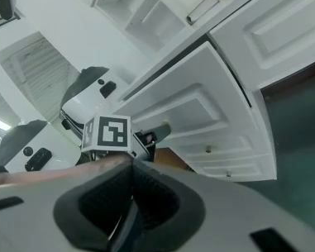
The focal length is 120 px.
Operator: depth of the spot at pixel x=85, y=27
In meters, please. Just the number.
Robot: 0.844
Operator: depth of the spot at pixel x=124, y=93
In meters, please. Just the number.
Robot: 0.422
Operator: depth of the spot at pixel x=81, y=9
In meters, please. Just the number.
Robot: 0.691
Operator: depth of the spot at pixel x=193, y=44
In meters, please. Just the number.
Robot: 0.220
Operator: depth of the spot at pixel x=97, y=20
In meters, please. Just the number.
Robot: 0.760
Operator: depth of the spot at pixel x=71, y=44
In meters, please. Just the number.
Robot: 1.060
